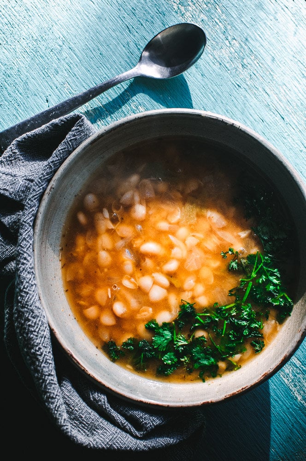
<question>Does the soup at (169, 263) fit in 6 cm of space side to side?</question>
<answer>No</answer>
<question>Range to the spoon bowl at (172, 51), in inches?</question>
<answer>12.9 in</answer>
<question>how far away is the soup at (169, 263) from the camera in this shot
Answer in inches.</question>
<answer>12.2 in</answer>
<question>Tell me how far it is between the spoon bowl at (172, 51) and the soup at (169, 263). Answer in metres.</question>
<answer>0.136 m</answer>
